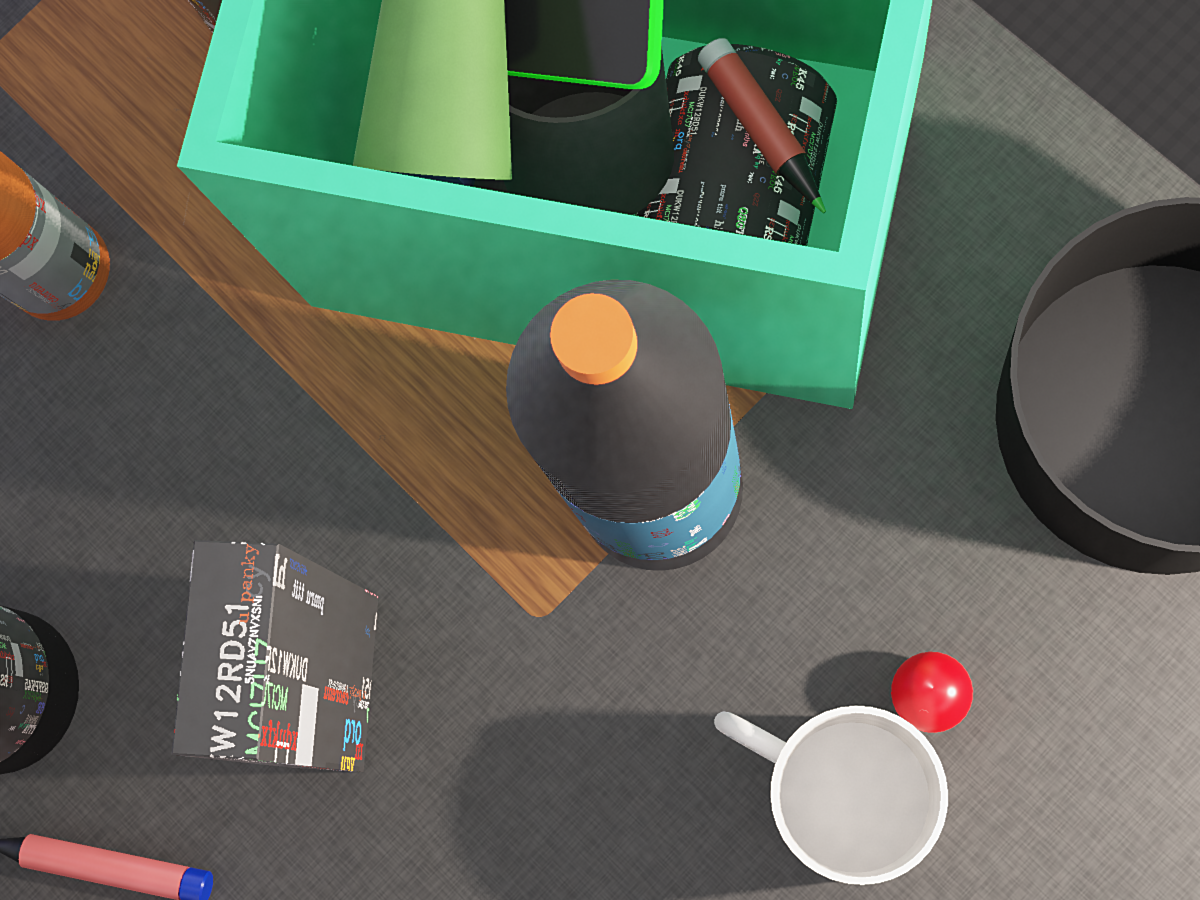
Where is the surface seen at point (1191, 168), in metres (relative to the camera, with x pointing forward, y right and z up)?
(1.933, 0.626, 0.298)

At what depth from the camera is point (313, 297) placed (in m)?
0.981

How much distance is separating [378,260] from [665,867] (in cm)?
33.6

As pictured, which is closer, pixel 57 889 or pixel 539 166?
pixel 539 166

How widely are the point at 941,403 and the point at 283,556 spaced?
14.25 inches

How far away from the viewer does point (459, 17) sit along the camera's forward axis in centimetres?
78.4

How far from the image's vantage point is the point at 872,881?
32.50 inches

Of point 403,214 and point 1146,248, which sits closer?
point 403,214

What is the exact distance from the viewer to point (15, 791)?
968 millimetres

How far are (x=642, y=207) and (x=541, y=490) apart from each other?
6.58 inches

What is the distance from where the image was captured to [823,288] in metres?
0.755

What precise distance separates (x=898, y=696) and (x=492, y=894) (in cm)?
22.9

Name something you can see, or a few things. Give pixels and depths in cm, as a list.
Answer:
- marker (759,118): 88.0 cm
- box (274,660): 78.4 cm

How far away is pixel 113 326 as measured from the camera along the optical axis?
101.4 centimetres

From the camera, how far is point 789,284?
0.760 m

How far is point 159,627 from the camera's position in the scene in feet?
3.205

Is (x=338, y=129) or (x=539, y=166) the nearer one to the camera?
(x=539, y=166)

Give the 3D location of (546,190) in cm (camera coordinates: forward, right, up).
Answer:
(87.2, -2.6, 12.4)
